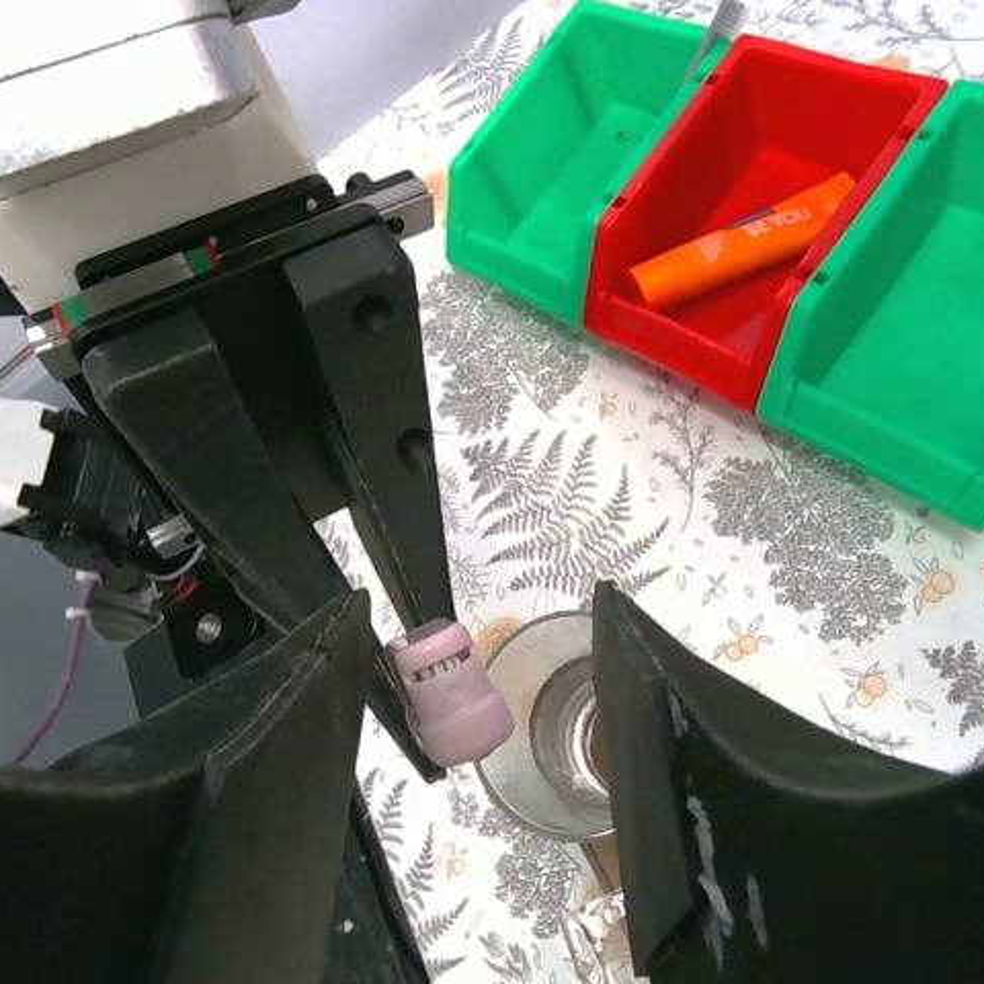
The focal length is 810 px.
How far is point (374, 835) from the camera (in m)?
0.455
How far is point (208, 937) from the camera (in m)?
0.068
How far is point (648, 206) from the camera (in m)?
0.454
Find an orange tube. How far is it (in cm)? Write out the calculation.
Location: (777, 234)
Edges: (738, 221), (758, 266)
Size in the image = sqrt((758 - 738)^2 + (266 - 221)^2) = 49 px
Real size: about 2.8 cm
Depth = focal length * real size / size in the image = 810 * 2.8 / 49 = 46.3 cm
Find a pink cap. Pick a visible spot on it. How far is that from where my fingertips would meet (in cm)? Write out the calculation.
Where the fingertips would meet: at (481, 604), depth: about 14.9 cm
Pink cap: at (462, 718), depth: about 18.3 cm
Forward = object depth - fingertip depth = 18.3 - 14.9 = 3.4 cm
Right of the fingertips: about -0.5 cm
Down from the fingertips: about 3.0 cm
Straight-line distance = sqrt(forward^2 + right^2 + down^2) = sqrt(3.4^2 + (-0.5)^2 + 3.0^2) = 4.6 cm
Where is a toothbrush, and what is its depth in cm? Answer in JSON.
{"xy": [718, 29], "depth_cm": 44.8}
